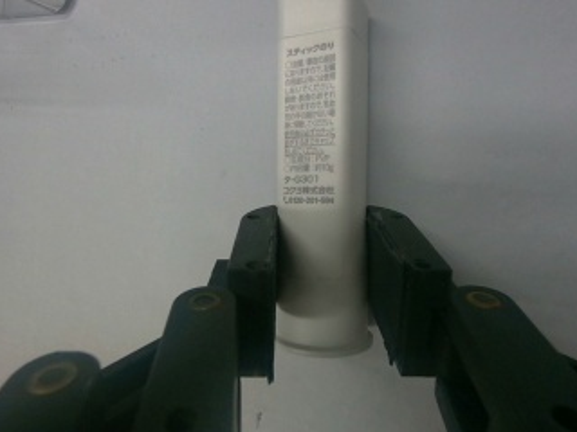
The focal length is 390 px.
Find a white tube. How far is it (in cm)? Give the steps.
Pixel: (323, 24)
Edges: (278, 178), (365, 178)
Size in pixels = 365 - 278 = 87 px
Real size ≈ 1.8 cm
Distance = focal length * real size / size in pixels = 390 * 1.8 / 87 = 8.1 cm
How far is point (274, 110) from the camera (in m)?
0.118
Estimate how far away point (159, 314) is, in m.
0.144
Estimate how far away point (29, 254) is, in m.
0.177
